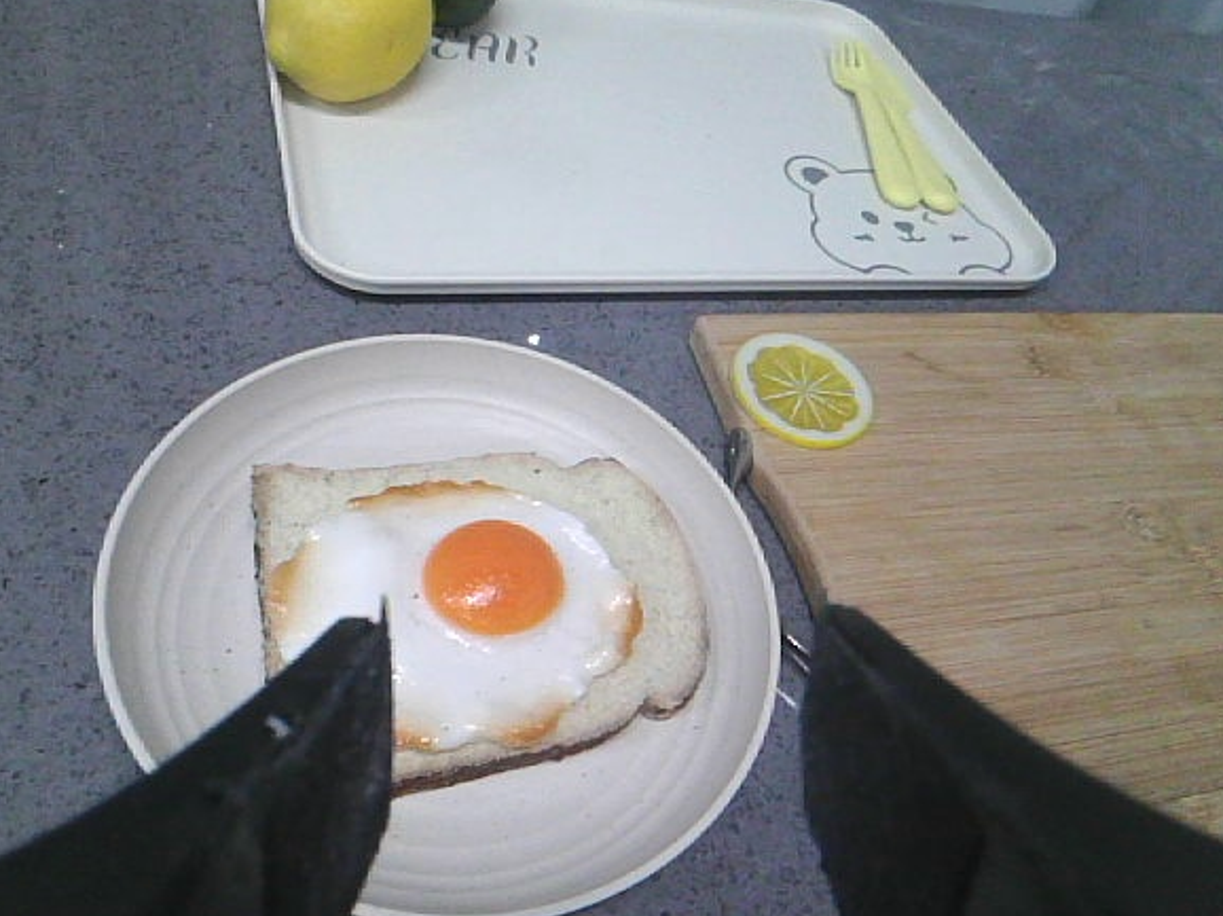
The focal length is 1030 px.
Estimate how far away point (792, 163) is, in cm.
54.9
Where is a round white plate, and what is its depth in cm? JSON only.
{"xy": [534, 843], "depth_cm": 28.2}
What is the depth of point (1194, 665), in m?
0.368
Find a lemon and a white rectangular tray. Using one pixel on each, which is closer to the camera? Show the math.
Lemon: pixel (345, 37), depth ≈ 44.9 cm
White rectangular tray: pixel (623, 134), depth ≈ 53.1 cm
Comparison: 44.9 < 53.1
Answer: lemon
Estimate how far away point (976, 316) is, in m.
0.475
